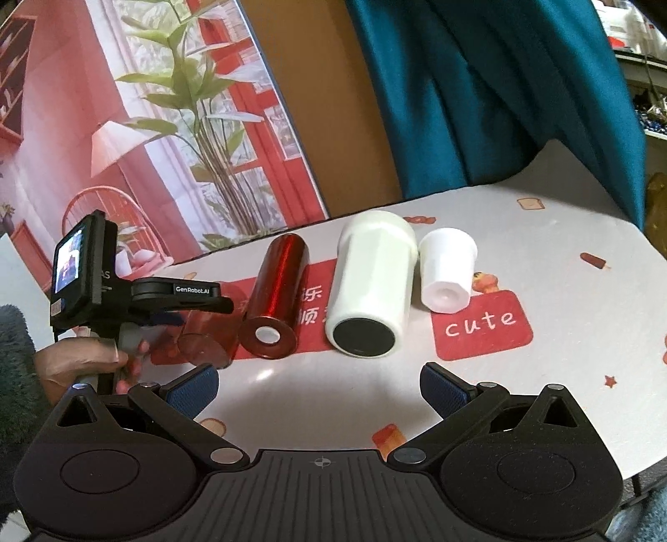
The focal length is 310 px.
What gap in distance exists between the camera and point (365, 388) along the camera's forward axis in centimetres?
26.3

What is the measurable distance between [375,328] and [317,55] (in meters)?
0.541

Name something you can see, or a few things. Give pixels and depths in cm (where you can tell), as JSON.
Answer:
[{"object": "glossy red metal cylinder", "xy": [277, 292], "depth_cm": 34.0}, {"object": "tabletop", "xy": [542, 259], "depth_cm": 29.6}, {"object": "translucent red plastic cup", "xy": [204, 338]}]

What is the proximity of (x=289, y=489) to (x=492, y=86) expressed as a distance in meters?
0.513

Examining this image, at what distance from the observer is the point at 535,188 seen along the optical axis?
1.362 ft

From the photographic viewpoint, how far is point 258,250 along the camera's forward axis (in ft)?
1.940

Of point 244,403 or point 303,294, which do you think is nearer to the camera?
point 244,403

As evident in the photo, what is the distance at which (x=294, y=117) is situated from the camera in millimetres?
660

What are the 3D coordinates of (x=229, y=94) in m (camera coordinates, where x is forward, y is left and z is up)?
(0.634, 0.231, 0.485)

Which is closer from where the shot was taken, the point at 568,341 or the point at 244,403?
the point at 568,341

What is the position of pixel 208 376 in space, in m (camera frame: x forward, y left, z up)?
(0.118, 0.047, -0.035)

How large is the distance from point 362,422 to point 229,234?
0.747m

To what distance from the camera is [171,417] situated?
0.069 m

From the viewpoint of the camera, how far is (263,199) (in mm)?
799

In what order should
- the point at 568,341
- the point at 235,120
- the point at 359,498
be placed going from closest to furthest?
the point at 359,498
the point at 568,341
the point at 235,120

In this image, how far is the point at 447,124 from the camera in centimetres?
43.2

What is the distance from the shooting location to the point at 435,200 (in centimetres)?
50.0

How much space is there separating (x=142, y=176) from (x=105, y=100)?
0.275 meters
